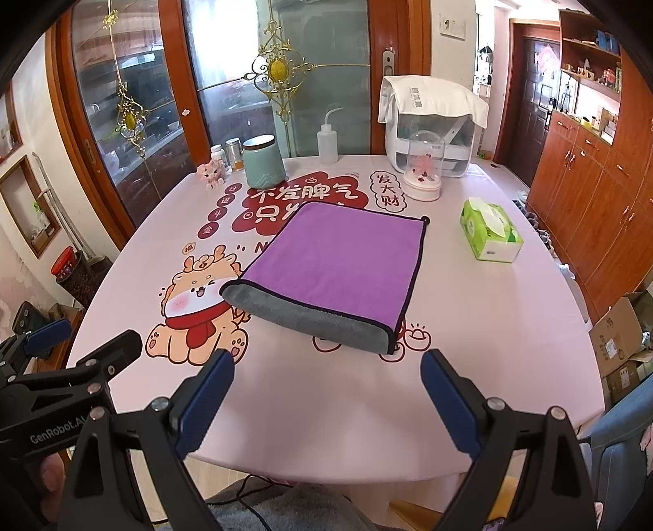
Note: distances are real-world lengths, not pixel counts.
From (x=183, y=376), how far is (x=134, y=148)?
43.44 inches

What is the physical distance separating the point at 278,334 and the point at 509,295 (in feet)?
1.378

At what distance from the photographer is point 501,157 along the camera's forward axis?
2.507 meters

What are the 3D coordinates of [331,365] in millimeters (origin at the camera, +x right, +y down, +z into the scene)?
(7, 137, 328)

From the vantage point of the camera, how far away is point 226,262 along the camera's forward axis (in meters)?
0.485

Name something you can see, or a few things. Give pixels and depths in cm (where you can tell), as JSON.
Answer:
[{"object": "green tissue box", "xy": [491, 232], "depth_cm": 40.4}, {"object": "pink figurine", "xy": [211, 173], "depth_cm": 71.1}, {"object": "teal jar", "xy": [264, 164], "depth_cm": 62.4}, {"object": "white appliance", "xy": [433, 129]}, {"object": "glass dome", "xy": [422, 171]}]

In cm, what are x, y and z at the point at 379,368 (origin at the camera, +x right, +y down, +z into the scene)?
(7.3, 14.0, 31.9)

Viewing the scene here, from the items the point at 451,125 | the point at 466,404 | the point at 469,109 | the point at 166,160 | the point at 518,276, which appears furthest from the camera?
the point at 166,160

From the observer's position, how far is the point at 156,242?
22.29 inches

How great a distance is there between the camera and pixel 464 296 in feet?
1.277

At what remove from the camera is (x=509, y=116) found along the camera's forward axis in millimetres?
2070

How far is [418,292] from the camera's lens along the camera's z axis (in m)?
0.404

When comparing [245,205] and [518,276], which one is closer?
[518,276]

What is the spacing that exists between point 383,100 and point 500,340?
0.730 m

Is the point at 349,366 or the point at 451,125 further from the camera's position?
the point at 451,125

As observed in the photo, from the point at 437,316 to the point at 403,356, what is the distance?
91 mm

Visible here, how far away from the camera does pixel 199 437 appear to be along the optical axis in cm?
6.8

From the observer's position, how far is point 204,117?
0.740 meters
